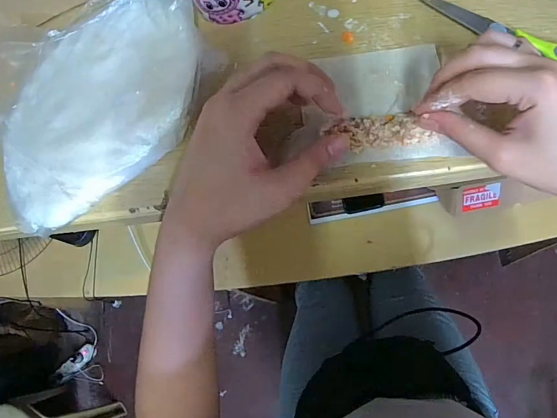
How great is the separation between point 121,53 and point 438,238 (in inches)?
24.37

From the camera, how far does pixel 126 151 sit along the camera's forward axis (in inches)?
11.06

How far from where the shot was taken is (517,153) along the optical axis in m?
0.20

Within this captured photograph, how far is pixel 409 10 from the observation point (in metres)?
0.30

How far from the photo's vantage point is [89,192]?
0.936 feet

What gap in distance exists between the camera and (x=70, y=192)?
285mm

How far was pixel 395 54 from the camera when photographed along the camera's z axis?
0.28 metres

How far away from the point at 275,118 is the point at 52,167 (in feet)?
0.62

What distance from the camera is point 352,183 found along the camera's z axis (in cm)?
27.1

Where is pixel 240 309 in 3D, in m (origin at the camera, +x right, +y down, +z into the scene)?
(-0.128, 0.319, 1.242)

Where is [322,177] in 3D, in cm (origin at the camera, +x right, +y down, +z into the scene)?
(3.1, -2.2, 27.4)

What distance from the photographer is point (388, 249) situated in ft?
2.32

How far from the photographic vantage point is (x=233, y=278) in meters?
0.76

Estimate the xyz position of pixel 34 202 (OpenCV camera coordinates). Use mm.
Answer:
(-207, -1, 287)

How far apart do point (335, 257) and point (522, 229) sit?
0.39 m
